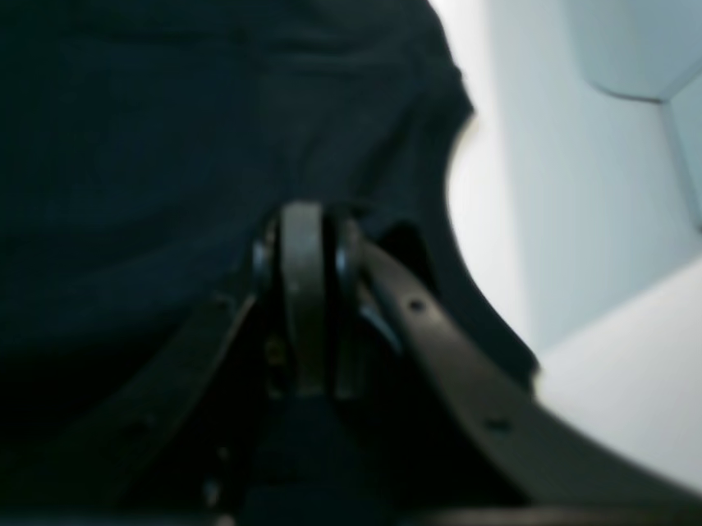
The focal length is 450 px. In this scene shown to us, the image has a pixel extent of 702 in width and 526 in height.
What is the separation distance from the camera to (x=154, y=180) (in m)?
0.23

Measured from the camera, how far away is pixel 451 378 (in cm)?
6.5

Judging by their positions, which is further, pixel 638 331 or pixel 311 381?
pixel 638 331

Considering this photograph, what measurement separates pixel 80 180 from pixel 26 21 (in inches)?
4.33

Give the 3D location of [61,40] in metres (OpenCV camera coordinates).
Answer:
(-0.166, -0.127, 0.248)

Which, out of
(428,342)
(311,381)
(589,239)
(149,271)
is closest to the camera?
(428,342)

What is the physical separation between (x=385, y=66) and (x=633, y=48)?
0.21 meters

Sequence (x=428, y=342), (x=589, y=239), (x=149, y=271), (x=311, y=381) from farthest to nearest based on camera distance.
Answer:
1. (x=589, y=239)
2. (x=149, y=271)
3. (x=311, y=381)
4. (x=428, y=342)

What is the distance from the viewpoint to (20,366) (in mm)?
168

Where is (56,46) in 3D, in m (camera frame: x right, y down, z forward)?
(-0.167, -0.123, 0.246)

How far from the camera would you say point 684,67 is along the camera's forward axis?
0.33m

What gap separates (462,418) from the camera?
5.8 centimetres

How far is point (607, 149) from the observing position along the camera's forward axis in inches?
12.43

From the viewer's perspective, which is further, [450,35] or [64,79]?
[450,35]

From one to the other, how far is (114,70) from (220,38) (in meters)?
0.07

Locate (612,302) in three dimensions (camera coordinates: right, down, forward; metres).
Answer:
(0.152, 0.023, 0.271)

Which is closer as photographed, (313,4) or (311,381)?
(311,381)

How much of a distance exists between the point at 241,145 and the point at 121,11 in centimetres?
11.6

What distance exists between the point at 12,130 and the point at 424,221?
8.85 inches

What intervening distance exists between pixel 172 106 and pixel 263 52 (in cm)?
6.8

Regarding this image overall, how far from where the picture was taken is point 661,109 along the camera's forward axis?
343 mm

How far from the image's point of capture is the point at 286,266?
97 millimetres

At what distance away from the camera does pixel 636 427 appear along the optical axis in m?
0.24
